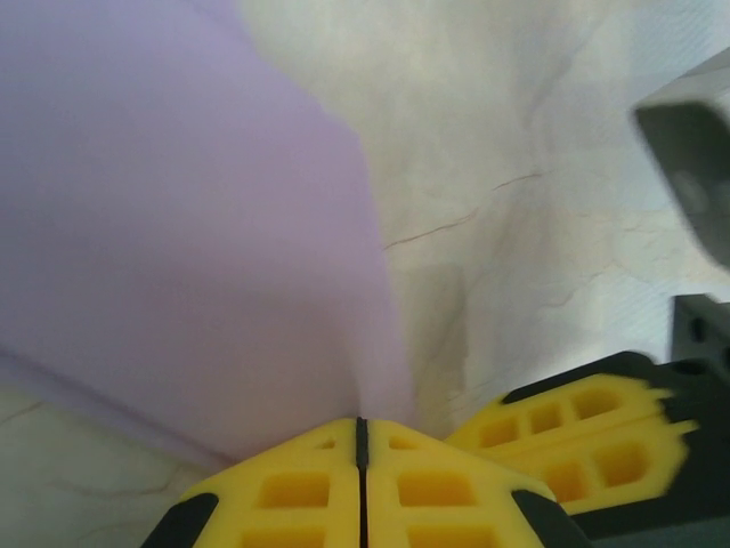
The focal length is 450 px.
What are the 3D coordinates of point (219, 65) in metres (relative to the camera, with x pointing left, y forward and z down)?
(0.022, 0.070, -0.033)

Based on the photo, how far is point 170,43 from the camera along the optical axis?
0.065 m

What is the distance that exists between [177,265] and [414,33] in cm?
7.2

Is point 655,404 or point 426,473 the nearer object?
point 426,473

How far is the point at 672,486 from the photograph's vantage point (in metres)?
0.076

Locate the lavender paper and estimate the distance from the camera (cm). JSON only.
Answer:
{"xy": [171, 228], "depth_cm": 6.8}

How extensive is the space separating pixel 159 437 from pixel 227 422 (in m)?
0.012

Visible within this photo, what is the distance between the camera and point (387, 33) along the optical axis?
9.3 centimetres

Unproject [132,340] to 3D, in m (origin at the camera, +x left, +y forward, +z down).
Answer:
(0.034, 0.067, 0.010)

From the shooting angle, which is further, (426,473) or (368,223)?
(368,223)

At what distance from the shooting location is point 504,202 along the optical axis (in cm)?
13.1

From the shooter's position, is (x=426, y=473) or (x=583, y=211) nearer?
(x=426, y=473)

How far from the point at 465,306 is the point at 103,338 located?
90 mm

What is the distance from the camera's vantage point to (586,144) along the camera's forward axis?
6.48 inches

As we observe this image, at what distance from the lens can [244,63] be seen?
0.240ft

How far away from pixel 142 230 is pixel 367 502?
5.1 cm

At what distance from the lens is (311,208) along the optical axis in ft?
0.281

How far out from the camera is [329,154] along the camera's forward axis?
87mm
